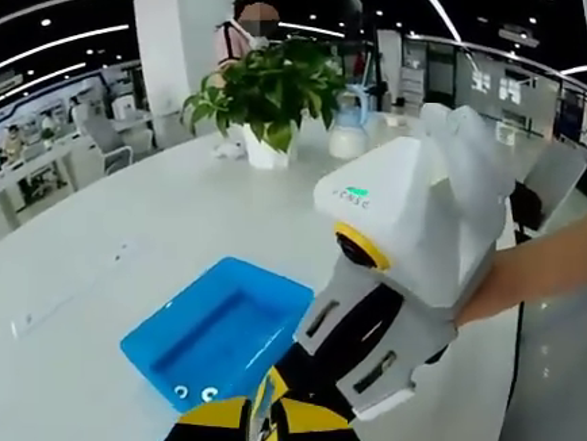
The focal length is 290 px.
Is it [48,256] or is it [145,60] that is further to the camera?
[145,60]

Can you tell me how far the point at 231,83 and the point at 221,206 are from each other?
0.982ft

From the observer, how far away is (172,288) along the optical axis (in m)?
0.374

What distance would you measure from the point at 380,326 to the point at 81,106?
3.045 m

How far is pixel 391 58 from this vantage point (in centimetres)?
440.6

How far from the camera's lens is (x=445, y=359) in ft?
0.850

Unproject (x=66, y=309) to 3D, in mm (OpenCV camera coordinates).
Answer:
(-358, 130, 331)

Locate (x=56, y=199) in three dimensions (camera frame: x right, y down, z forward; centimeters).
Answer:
(-289.9, -37.7, 263.4)

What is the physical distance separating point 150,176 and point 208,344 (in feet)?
2.189

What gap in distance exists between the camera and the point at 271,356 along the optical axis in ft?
0.822

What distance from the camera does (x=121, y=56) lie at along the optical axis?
11.756ft

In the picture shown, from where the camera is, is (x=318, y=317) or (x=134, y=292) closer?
(x=318, y=317)

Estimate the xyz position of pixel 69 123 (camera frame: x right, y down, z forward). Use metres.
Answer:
(-3.202, -1.579, 3.082)

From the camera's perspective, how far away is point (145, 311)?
1.101 feet

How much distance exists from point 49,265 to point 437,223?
658 millimetres

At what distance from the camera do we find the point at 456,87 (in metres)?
4.169

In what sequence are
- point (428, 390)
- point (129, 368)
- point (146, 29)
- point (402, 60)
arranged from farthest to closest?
point (402, 60) → point (146, 29) → point (129, 368) → point (428, 390)

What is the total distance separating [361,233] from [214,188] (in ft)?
1.978

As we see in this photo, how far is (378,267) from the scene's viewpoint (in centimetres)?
10.8

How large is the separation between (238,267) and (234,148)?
1.983 feet

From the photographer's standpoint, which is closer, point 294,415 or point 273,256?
point 294,415

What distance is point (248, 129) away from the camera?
724mm

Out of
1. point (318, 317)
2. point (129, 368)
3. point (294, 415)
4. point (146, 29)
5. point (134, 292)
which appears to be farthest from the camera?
point (146, 29)
